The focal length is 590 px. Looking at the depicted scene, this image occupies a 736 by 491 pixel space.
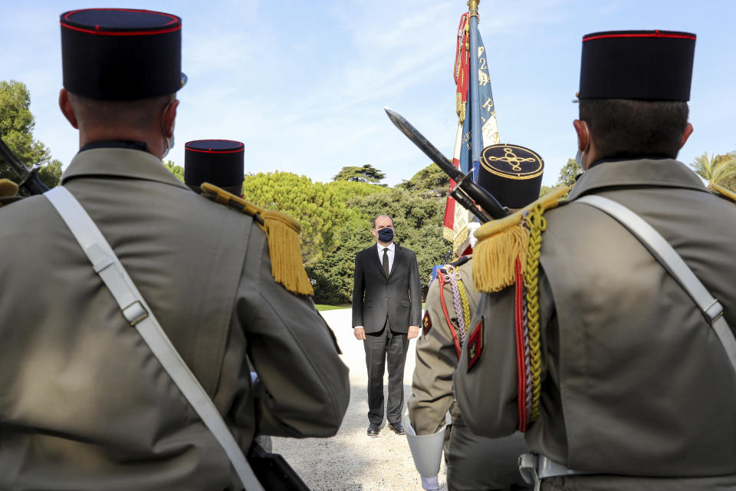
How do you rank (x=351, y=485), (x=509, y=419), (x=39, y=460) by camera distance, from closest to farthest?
1. (x=39, y=460)
2. (x=509, y=419)
3. (x=351, y=485)

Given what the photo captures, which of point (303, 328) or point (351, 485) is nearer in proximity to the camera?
point (303, 328)

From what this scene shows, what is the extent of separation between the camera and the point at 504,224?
1.70 metres

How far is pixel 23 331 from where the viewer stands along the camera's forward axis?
4.58 ft

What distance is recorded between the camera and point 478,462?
2557 millimetres

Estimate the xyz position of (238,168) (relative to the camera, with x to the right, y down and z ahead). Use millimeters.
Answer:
(-752, -449, 3453)

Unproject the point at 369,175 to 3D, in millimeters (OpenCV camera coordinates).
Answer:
(102, -6233, 52688)

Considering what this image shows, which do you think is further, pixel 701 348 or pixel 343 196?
pixel 343 196

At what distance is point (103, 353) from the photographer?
139 cm

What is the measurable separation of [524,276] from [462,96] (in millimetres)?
9781

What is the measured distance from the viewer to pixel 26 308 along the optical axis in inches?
54.9

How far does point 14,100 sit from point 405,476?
22.4 m

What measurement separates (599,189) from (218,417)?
3.91ft

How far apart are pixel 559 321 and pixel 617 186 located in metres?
0.44

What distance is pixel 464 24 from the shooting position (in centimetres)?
1096

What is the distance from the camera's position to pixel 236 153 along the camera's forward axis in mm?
3426

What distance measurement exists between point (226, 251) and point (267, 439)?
95.1 inches

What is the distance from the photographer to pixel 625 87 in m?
1.64

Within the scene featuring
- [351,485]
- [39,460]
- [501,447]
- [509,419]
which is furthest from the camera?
[351,485]

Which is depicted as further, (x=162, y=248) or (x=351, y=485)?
(x=351, y=485)

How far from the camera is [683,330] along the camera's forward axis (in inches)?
58.4

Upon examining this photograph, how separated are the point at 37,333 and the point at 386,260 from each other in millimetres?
5933

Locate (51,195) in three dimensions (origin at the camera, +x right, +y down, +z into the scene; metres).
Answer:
(-0.80, -0.13, 1.50)
